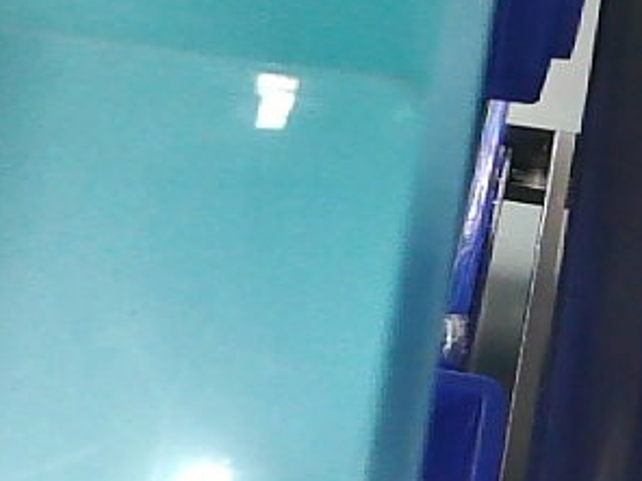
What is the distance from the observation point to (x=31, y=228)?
0.21 meters

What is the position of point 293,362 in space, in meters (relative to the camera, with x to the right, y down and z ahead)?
(-0.006, 0.026, 0.227)

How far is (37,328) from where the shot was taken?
209mm

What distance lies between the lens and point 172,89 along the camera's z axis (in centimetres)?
23.3

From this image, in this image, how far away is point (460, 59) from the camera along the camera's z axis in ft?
0.40

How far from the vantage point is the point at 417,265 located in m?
0.11

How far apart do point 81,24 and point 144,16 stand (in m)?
0.01

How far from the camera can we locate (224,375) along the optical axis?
221mm

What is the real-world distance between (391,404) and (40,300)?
12.2 cm

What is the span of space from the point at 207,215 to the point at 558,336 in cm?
20.1

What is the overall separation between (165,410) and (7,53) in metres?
0.09

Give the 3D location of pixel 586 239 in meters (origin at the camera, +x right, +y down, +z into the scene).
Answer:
(0.109, 0.000, 0.446)

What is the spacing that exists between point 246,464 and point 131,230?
5.5 centimetres

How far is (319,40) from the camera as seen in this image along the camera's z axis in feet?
0.80

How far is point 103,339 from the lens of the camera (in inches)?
8.34

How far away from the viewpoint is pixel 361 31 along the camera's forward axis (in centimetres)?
24.4

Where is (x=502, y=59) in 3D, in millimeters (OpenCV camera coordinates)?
(87, -87, 526)

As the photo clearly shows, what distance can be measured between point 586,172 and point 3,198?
0.31m
